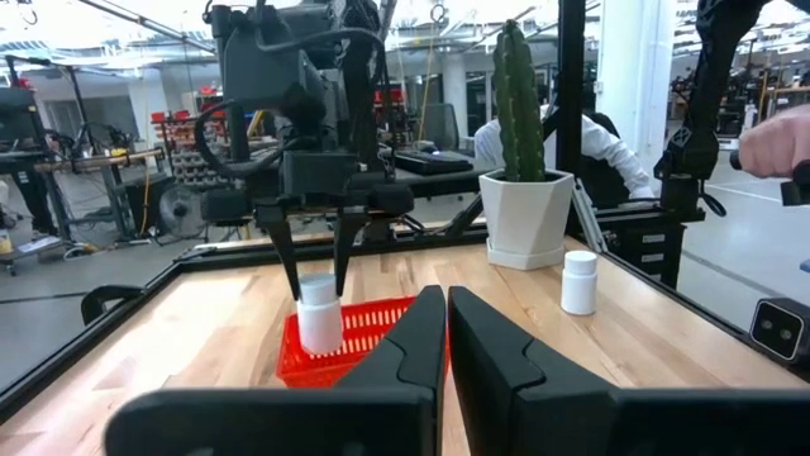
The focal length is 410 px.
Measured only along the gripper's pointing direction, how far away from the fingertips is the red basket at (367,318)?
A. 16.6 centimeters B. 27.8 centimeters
B
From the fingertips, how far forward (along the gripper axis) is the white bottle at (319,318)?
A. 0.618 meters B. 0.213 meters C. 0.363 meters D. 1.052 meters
B
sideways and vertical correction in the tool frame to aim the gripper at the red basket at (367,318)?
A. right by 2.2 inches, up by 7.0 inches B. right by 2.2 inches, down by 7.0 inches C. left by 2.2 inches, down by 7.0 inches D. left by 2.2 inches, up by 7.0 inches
C
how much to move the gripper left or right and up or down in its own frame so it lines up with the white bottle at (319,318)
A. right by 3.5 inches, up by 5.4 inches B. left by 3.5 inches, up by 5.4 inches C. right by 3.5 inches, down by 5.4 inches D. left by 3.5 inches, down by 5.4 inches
D
